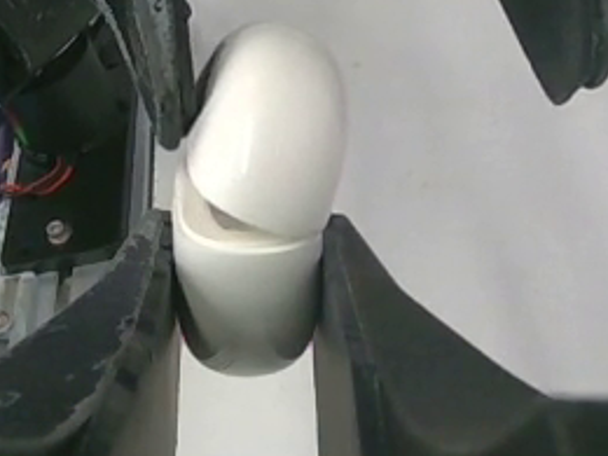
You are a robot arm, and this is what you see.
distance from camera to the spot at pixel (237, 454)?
Somewhere near 39.7cm.
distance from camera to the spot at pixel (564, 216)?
Somewhere near 43.5cm.
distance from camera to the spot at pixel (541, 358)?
Somewhere near 39.3cm.
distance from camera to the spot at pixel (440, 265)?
Somewhere near 43.3cm.
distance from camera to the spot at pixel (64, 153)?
Somewhere near 52.2cm.
